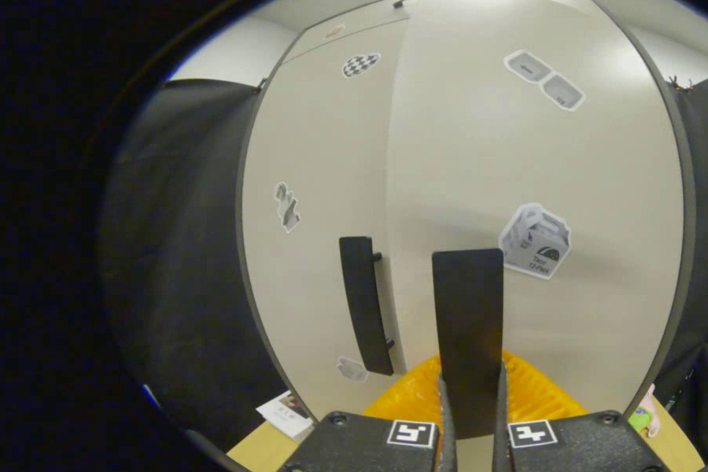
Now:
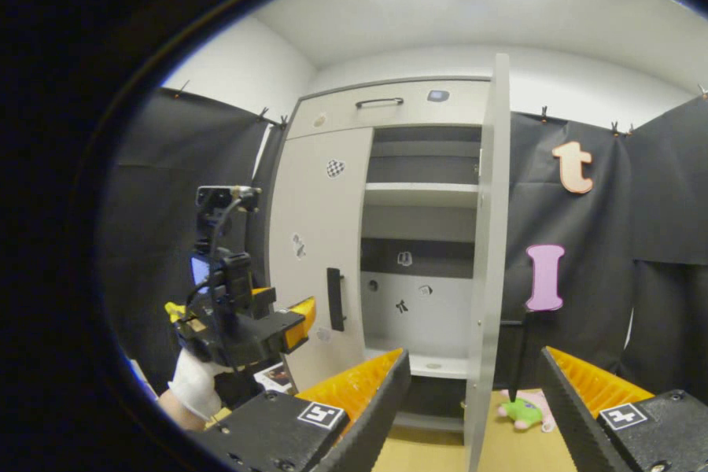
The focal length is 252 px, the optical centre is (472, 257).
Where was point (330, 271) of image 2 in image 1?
[346, 245]
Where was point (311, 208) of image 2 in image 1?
[311, 131]
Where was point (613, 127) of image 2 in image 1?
[672, 80]
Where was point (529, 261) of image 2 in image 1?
hidden
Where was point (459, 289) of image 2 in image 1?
hidden
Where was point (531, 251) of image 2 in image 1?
hidden
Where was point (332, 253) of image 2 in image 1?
[355, 208]
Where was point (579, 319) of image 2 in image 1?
hidden
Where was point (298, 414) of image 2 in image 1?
on the gripper
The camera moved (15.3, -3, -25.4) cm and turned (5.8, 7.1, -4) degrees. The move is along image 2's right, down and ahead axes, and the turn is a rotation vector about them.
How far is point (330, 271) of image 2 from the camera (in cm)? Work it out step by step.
Same point in image 1: (346, 245)
Lens distortion: too large to triangulate
Depth by eye ≈ 42.5 cm
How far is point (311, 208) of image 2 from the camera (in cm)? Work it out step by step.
Same point in image 1: (311, 131)
Lens distortion: too large to triangulate
Depth by eye ≈ 44.5 cm
